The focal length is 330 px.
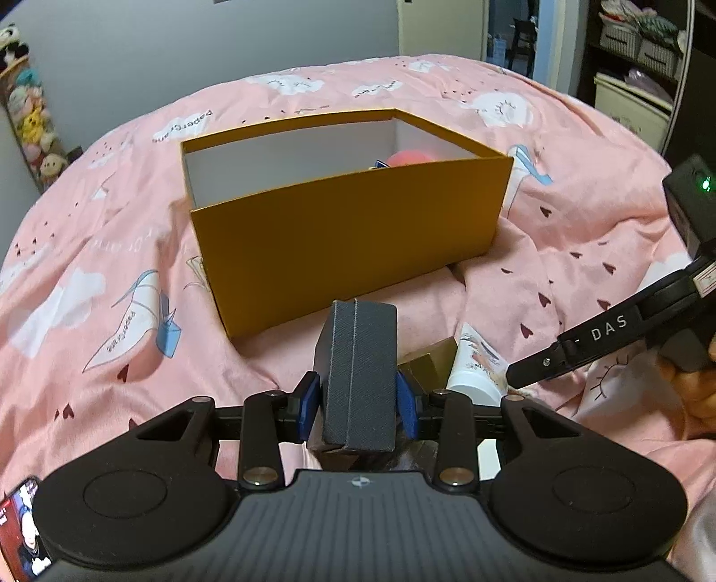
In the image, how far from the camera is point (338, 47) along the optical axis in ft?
5.894

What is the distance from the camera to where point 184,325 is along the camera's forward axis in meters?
0.281

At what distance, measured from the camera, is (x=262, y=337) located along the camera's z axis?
26.7 centimetres

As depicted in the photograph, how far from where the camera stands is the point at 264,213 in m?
0.208

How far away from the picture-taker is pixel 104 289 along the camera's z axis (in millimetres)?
272

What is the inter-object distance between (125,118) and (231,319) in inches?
86.23

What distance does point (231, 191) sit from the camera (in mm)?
388

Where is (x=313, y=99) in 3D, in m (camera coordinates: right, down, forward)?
(-0.114, -0.504, 0.754)

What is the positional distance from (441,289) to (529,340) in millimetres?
97

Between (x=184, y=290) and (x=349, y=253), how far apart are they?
0.592ft

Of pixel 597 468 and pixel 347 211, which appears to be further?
pixel 347 211

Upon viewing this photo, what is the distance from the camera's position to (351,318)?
14.8 centimetres

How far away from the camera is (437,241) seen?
0.306 m

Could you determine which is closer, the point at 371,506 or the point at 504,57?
the point at 371,506

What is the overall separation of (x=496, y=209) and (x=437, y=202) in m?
0.091

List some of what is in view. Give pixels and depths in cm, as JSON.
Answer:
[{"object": "orange container", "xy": [345, 237], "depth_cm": 25.3}, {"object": "dark grey box", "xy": [358, 372], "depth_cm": 13.2}, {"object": "pink bedspread", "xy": [112, 278], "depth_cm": 28.5}]

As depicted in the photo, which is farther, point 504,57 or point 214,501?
point 504,57

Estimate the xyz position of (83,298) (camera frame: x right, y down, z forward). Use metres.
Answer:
(-0.277, 0.006, 0.252)
